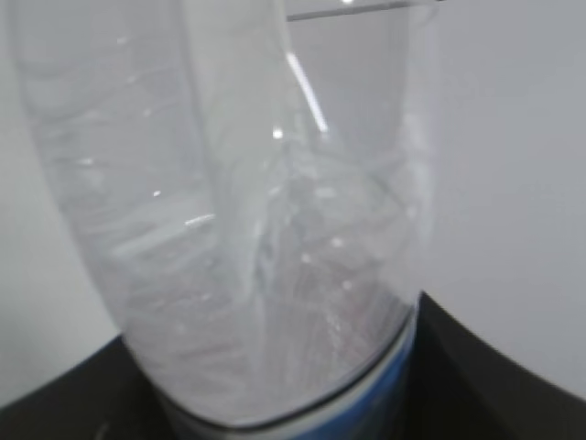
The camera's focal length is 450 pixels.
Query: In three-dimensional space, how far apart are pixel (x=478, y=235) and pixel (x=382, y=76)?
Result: about 0.109 m
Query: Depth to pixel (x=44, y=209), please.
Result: about 0.251 m
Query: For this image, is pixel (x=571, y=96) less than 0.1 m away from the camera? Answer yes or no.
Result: no
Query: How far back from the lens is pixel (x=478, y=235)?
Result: about 0.268 m
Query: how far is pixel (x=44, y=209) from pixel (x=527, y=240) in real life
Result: about 0.276 m
